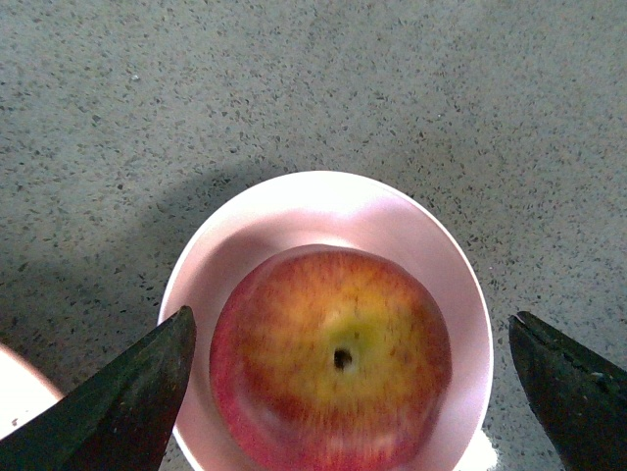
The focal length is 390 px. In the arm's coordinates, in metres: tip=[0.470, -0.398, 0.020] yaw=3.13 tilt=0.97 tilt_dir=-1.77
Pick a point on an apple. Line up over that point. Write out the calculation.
Apple: at (333, 384)
Where the gripper would land: (347, 323)
Error right in the image ~ -0.003 m
Error up in the image ~ -0.015 m
Image right, in the arm's axes = (cos(yaw), sin(yaw)) = (cos(3.13), sin(3.13)) = (-1.000, 0.012)
Image up, in the arm's axes = (-sin(yaw), cos(yaw)) = (-0.012, -1.000)
Move = error right * image right + error up * image up = -0.003 * (-1.000, 0.012) + (-0.015) * (-0.012, -1.000) = (0.003, 0.015) m
Target = tip + move = (0.470, -0.398) + (0.003, 0.015) = (0.473, -0.383) m
Distance to move = sqrt(0.003**2 + 0.015**2) = 0.015 m
Lined up before moving (within 0.02 m)? 0.015 < 0.02, so yes
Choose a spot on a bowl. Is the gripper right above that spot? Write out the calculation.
Bowl: at (323, 191)
Where the gripper would land: (347, 323)
Error right in the image ~ 0.000 m
Error up in the image ~ 0.052 m
Image right, in the arm's axes = (cos(yaw), sin(yaw)) = (cos(3.13), sin(3.13)) = (-1.000, 0.012)
Image up, in the arm's axes = (-sin(yaw), cos(yaw)) = (-0.012, -1.000)
Move = error right * image right + error up * image up = 0.000 * (-1.000, 0.012) + 0.052 * (-0.012, -1.000) = (-0.001, -0.052) m
Target = tip + move = (0.470, -0.398) + (-0.001, -0.052) = (0.469, -0.450) m
Distance to move = sqrt((-0.001)**2 + (-0.052)**2) = 0.052 m
Lined up (within 0.02 m)? 0.052 >= 0.02, so no
